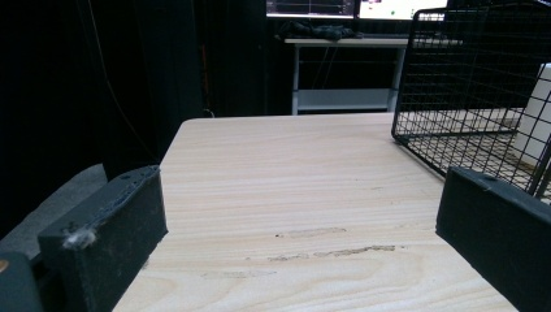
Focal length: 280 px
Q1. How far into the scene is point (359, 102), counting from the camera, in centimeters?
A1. 178.8cm.

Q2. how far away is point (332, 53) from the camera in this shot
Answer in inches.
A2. Depth: 74.7in.

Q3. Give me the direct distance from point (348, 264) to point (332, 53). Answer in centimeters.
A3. That's roughly 189.4cm.

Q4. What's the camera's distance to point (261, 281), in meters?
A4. Looks like 0.183m.

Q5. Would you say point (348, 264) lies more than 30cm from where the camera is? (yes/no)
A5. No.

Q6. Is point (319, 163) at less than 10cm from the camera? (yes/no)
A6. No.

